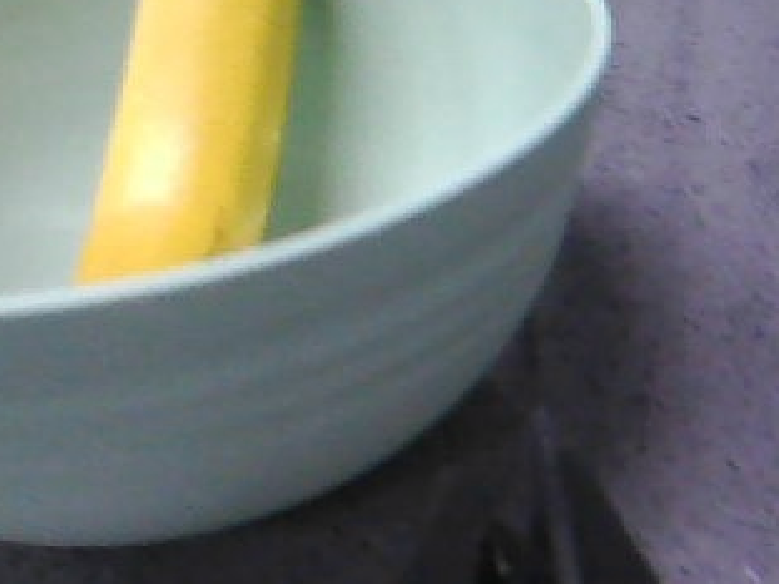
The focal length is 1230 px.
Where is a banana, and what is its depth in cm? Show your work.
Location: (199, 114)
Edges: (135, 28), (291, 62)
Size in pixels = √((291 - 135)² + (62 - 28)²) = 160 px
True size ≈ 3.9 cm
Depth = focal length · true size / size in pixels = 1230 · 3.9 / 160 = 30.0 cm
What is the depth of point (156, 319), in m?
0.181
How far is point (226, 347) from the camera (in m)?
0.191
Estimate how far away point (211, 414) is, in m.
0.202
